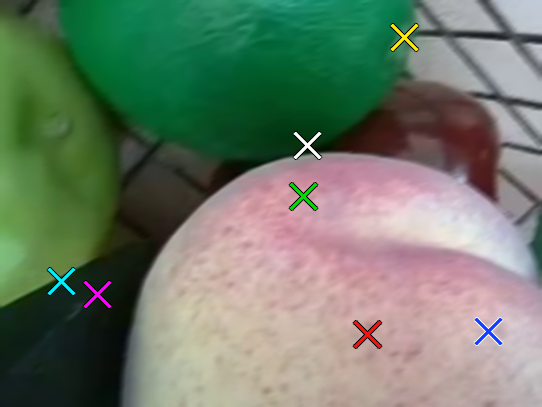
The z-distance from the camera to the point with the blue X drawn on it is 7.0 cm.
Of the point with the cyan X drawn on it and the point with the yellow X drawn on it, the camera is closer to the point with the cyan X drawn on it.
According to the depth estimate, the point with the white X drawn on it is 13.5 cm from the camera.
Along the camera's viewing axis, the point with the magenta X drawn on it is 8.8 cm out.
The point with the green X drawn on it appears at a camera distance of 8.6 cm.
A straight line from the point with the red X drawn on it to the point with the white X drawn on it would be 7.1 cm long.
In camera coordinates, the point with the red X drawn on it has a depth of 7.0 cm.
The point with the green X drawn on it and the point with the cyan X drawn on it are 3.7 cm apart.
